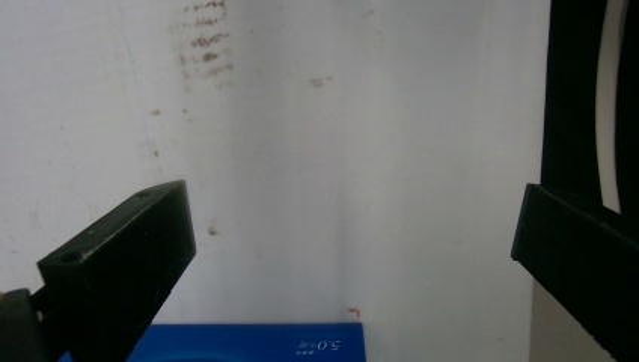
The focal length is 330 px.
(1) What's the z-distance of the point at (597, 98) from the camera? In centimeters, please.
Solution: Its depth is about 30.0 cm.
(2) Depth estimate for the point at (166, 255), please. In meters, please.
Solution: It's about 0.082 m away.
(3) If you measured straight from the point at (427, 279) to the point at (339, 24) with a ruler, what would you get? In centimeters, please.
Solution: Close to 20.8 cm.
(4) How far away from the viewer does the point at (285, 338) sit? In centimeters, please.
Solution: Depth: 26.2 cm.
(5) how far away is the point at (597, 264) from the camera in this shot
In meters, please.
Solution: 0.069 m.
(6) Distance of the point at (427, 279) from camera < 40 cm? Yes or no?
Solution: Yes.
